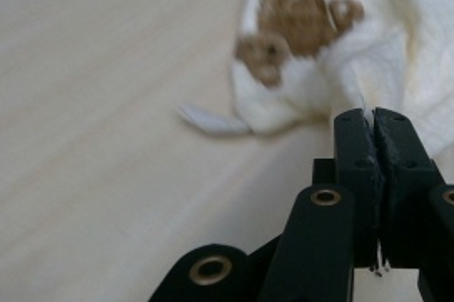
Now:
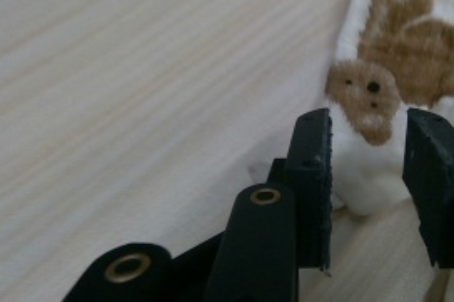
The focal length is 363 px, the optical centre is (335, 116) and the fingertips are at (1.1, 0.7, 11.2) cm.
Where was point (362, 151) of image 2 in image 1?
[262, 93]
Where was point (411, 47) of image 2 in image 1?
[297, 17]
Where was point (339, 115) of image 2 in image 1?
[245, 73]
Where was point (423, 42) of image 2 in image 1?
[304, 12]
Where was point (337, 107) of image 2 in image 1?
[244, 67]
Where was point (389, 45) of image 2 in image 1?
[280, 18]
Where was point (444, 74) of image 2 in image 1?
[323, 33]
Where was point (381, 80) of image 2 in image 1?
[276, 44]
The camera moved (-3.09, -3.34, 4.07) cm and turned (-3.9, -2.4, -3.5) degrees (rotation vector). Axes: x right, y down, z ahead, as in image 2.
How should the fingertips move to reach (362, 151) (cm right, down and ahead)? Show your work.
Same point in image 1: (262, 93)
Lens distortion: small
With the camera's turn undone = (262, 93) rotated by (3.9, 2.4, 3.5) degrees = (280, 64)
Parallax in y = 64 - 151 = -87 px
Pixels from centre = 64 - 116 = -52 px
Depth = (focal length * move down - pixels from centre * move ahead) / parallax = (363 * (-3.34) - (-52) * 4.07) / (-87) = (-1212.42 - (-211.64)) / (-87) = -1000.78 / (-87) = 11.5 cm
Right of the camera = (x - centre x) * depth / focal length = (362 - 335) * 11.5 / 363 = 0.9 cm
Down from the camera = (y - centre y) * depth / focal length = (151 - 116) * 11.5 / 363 = 1.1 cm
Offset = (right, down, depth) - fingertips = (0.9, 1.1, 11.5) - (1.1, 0.7, 11.2) = (-0.2, 0.4, 0.3) cm
Would closing now pinch that exact spot? yes
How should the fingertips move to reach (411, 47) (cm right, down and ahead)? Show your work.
Same point in image 1: (297, 17)
Lens distortion: small
With the camera's turn undone = (297, 17) rotated by (3.9, 2.4, 3.5) degrees = (319, -11)
Parallax in x = 319 - 411 = -92 px
Pixels from centre = 319 - 335 = -16 px
Depth = (focal length * move right - pixels from centre * move ahead) / parallax = (363 * (-3.09) - (-16) * 4.07) / (-92) = (-1121.67 - (-65.12)) / (-92) = -1056.55 / (-92) = 11.5 cm
Right of the camera = (x - centre x) * depth / focal length = (411 - 335) * 11.5 / 363 = 2.4 cm
Down from the camera = (y - centre y) * depth / focal length = (47 - 116) * 11.5 / 363 = -2.2 cm
Offset = (right, down, depth) - fingertips = (2.4, -2.2, 11.5) - (1.1, 0.7, 11.2) = (1.3, -2.9, 0.3) cm
Would closing now pinch that exact spot? no
